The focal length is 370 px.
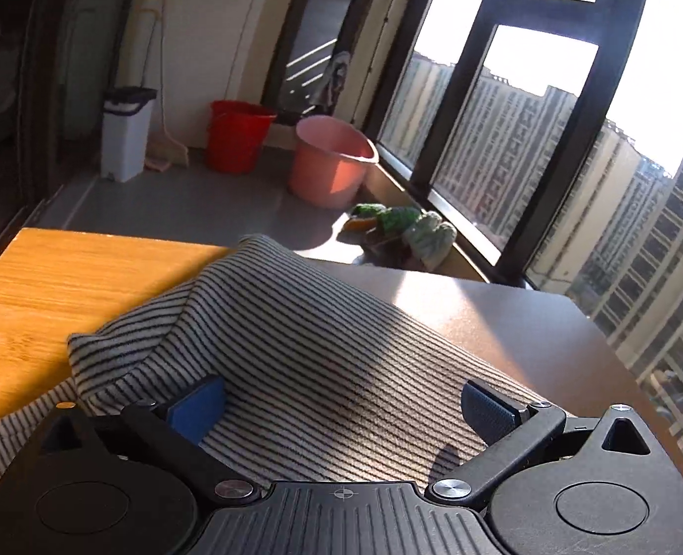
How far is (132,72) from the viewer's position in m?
1.428

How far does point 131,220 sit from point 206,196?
38.7 centimetres

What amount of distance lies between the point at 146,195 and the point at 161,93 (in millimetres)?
588

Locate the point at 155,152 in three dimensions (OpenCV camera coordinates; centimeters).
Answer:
(-90.5, -61.9, 156.7)

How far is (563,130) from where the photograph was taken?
91.4 centimetres

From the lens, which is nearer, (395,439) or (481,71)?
(395,439)

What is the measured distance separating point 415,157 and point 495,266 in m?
0.848

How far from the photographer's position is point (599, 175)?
34.10 inches

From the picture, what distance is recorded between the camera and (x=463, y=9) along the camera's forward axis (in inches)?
54.66

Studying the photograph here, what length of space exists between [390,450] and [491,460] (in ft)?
0.237

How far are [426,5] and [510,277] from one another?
1.618m

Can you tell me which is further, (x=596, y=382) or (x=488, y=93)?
(x=488, y=93)

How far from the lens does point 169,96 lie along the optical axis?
1.613 metres

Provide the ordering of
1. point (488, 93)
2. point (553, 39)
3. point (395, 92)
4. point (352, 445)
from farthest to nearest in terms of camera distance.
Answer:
point (395, 92), point (488, 93), point (553, 39), point (352, 445)

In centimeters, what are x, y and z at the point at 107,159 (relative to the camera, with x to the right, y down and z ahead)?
(-99.0, -51.3, 128.0)

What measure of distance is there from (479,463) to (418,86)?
2.052m

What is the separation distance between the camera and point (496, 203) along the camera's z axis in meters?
1.291

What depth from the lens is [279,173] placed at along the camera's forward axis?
190.3 cm

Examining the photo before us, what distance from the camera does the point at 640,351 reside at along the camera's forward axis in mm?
732

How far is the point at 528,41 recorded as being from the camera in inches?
42.28

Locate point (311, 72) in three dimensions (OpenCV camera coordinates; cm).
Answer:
(-16.8, -117.4, 187.9)

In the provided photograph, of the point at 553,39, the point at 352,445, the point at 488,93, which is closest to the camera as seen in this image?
the point at 352,445

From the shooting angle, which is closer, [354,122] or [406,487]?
[406,487]
